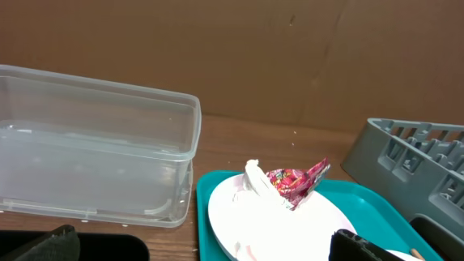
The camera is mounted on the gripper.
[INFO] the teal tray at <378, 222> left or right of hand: right
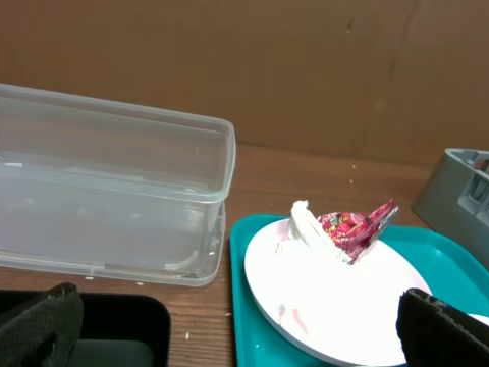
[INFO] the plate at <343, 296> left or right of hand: right
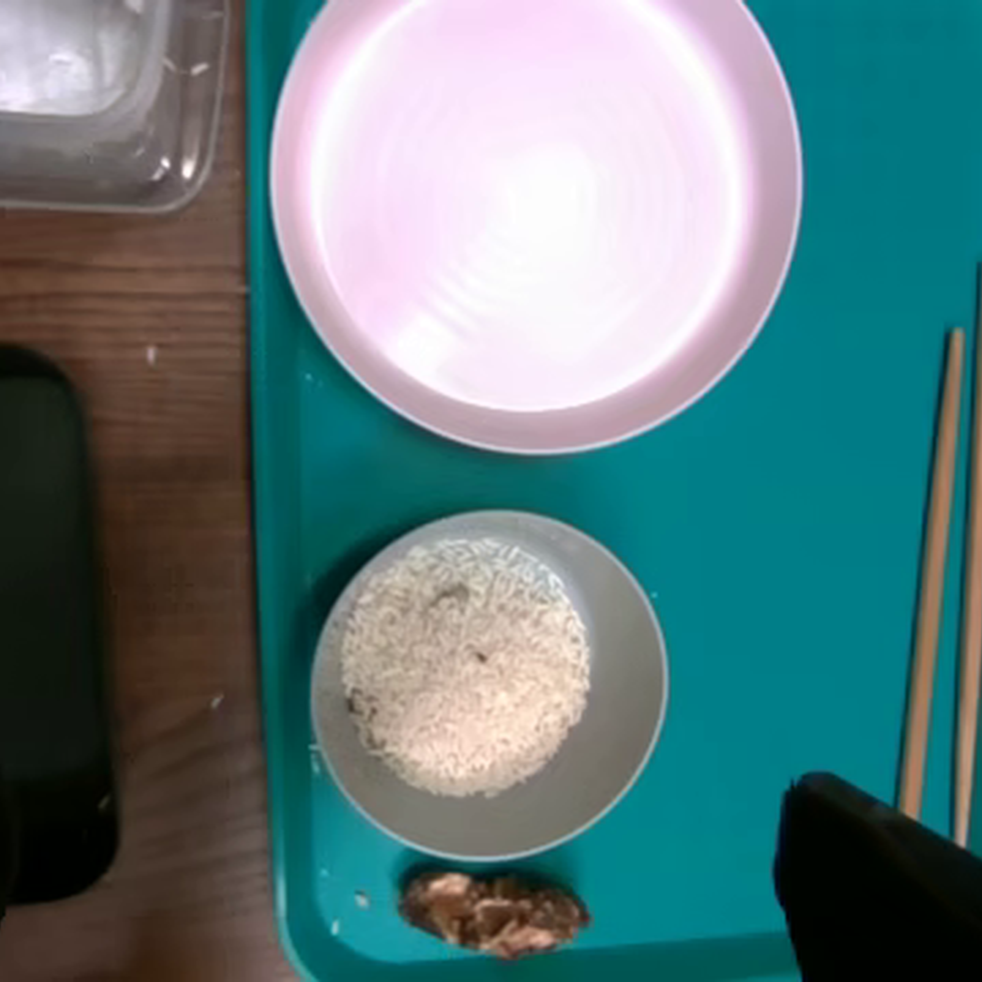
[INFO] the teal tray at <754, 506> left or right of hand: right
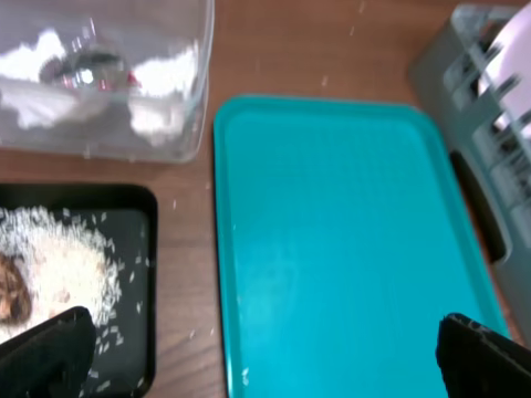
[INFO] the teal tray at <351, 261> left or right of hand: right
